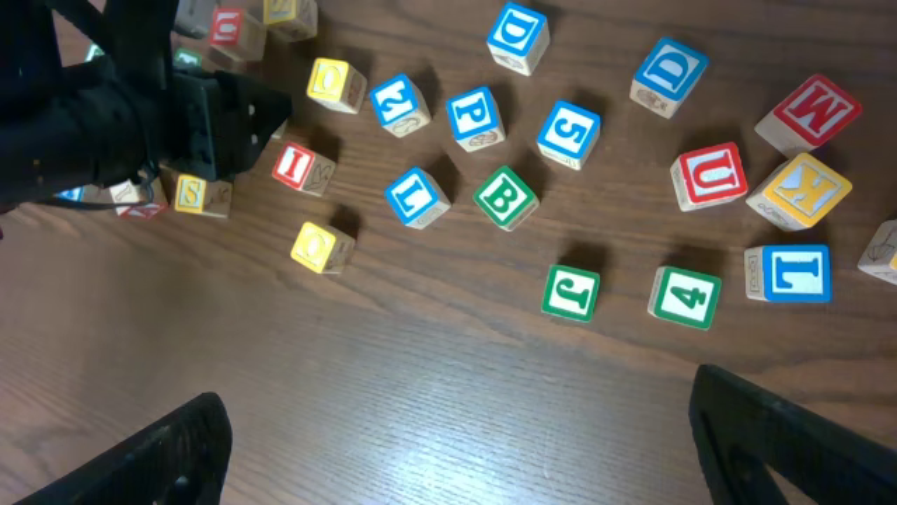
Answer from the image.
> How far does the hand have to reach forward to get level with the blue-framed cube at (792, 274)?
14.3 centimeters
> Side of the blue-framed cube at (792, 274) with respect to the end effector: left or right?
Right
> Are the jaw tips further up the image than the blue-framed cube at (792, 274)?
No
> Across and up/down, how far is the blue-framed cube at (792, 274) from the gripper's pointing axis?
18.6 centimeters to the right, 4.0 centimeters down
